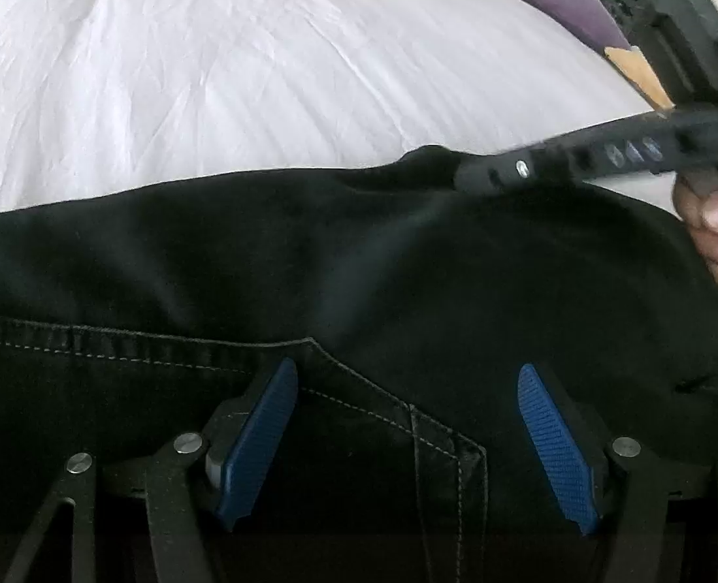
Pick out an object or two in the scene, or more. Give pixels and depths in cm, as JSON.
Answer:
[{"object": "white bed sheet", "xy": [222, 35], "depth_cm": 22.3}]

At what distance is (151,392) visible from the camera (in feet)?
0.362

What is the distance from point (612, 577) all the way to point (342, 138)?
21.6 cm

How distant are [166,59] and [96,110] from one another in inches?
2.42

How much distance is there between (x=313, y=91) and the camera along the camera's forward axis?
0.721ft

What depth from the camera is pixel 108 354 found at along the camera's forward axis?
4.35 inches

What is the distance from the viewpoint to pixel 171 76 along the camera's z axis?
0.189 meters

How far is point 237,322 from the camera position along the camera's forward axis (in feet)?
0.428

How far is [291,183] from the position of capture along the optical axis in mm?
158

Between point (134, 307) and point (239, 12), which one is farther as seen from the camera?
point (239, 12)

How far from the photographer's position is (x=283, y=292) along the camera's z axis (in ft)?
0.458

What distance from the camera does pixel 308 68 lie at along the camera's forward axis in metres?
0.231

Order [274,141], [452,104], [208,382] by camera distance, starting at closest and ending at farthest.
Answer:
1. [208,382]
2. [274,141]
3. [452,104]

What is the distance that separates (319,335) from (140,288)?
0.065 metres

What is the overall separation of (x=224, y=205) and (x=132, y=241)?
1.54 inches

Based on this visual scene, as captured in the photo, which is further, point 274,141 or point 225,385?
point 274,141

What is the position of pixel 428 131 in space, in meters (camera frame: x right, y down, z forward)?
(0.042, -0.101, 0.235)

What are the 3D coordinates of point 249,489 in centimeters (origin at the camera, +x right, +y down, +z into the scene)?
(-2.4, 4.1, 7.4)
